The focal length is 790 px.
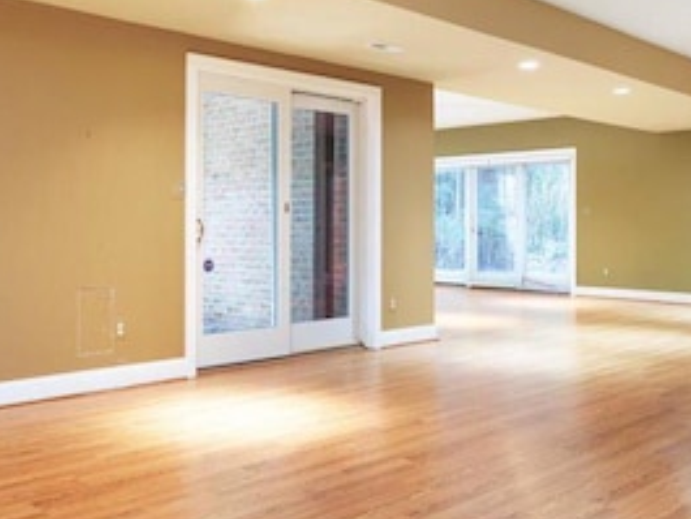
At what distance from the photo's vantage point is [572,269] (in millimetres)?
12130

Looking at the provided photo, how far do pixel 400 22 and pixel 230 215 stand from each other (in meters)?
1.98

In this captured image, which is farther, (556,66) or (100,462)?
(556,66)

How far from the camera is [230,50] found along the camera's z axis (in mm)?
5764

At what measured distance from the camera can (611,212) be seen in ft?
38.2

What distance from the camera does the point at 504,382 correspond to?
5.62 meters

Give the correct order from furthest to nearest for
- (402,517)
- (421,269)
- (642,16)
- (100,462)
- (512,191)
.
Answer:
(512,191)
(421,269)
(642,16)
(100,462)
(402,517)

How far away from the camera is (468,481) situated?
3.42m

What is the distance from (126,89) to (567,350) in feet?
14.1

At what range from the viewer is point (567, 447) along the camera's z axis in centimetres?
398

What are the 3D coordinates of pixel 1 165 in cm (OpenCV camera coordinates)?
(-207, -56, 456)

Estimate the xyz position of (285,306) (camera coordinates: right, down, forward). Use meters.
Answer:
(-0.51, 0.38, 6.49)

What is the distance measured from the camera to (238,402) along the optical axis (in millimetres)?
4877

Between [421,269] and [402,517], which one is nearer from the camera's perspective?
[402,517]

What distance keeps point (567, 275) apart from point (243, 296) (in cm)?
735

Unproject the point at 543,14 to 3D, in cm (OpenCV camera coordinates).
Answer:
(143, -180, 587)

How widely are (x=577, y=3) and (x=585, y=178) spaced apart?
20.4 ft

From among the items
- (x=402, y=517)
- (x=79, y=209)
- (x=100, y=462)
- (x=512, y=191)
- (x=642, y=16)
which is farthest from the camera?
(x=512, y=191)

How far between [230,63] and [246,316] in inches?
77.3

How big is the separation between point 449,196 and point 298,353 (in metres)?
7.58

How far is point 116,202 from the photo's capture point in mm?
5138

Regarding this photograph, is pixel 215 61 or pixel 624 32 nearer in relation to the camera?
pixel 215 61

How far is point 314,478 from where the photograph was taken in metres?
3.43
